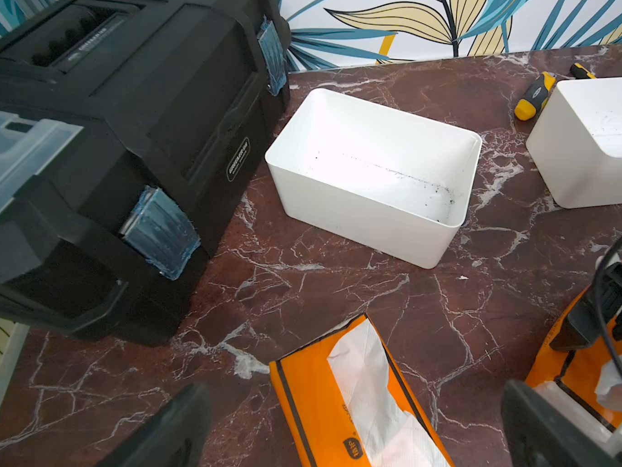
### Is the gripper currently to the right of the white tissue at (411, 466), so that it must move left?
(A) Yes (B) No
(B)

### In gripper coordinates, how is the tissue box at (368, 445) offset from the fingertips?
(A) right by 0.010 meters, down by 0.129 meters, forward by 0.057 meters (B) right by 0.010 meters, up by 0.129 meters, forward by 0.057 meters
(A)

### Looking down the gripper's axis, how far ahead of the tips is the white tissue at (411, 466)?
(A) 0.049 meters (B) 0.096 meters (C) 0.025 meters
(A)

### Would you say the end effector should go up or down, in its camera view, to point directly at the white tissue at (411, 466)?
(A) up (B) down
(B)

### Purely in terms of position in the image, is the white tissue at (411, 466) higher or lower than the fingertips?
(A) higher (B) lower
(B)

